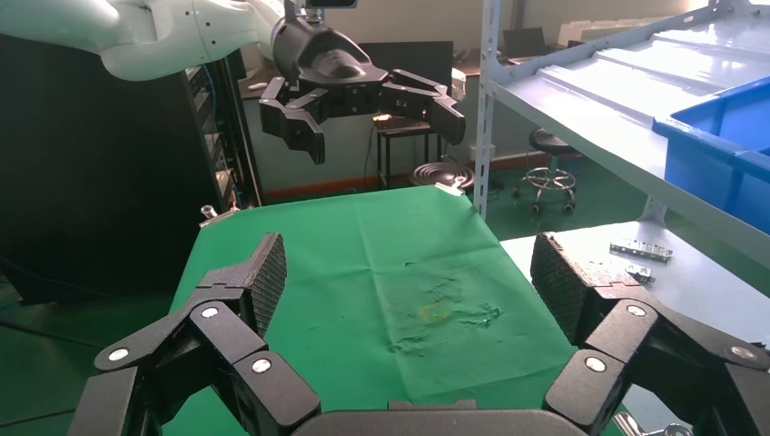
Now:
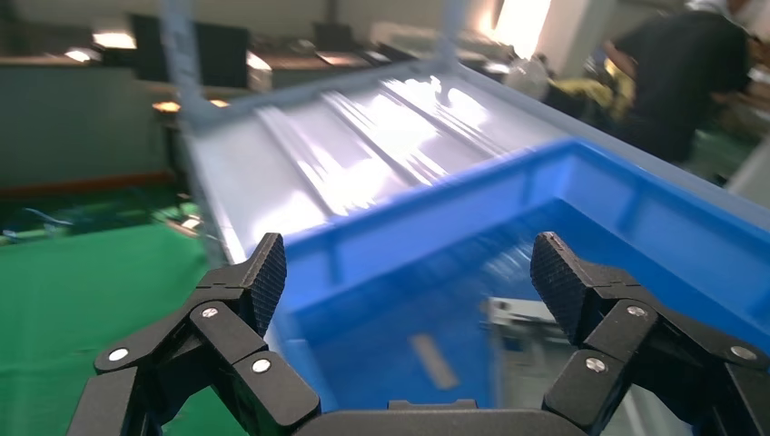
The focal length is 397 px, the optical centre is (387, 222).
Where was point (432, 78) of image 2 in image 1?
[710, 25]
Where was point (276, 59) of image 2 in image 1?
[468, 67]
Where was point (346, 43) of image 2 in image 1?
[536, 45]
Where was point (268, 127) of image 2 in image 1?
[559, 79]
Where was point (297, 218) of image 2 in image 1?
[631, 128]
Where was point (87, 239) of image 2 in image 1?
[382, 193]
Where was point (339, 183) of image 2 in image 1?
[656, 105]
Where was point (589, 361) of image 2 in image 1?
on the gripper
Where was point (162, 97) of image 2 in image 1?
[374, 111]
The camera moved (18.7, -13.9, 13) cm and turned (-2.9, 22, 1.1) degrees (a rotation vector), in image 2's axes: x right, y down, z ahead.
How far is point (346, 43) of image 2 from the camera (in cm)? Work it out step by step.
In image 1: (536, 45)
Lens distortion: small
Corrected for the turn = (536, 45) rotated by (2.9, -22, -1.1) degrees = (375, 31)
Disparity in x = 375 - 346 = 29 px
Pixels from centre = 375 - 387 = -12 px
Depth = (focal length * move right - pixels from centre * move ahead) / disparity = (397 * 18.7 - (-12) * 13) / 29 = (7423.9 - (-156)) / 29 = 7579.9 / 29 = 261.4 cm
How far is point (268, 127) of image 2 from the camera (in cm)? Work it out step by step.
In image 1: (559, 79)
Lens distortion: small
Corrected for the turn = (559, 79) rotated by (2.9, -22, -1.1) degrees = (396, 67)
Disparity in x = 396 - 268 = 128 px
Pixels from centre = 396 - 387 = 9 px
Depth = (focal length * move right - pixels from centre * move ahead) / disparity = (397 * 18.7 - 9 * 13) / 128 = (7423.9 - 117) / 128 = 7306.9 / 128 = 57.1 cm
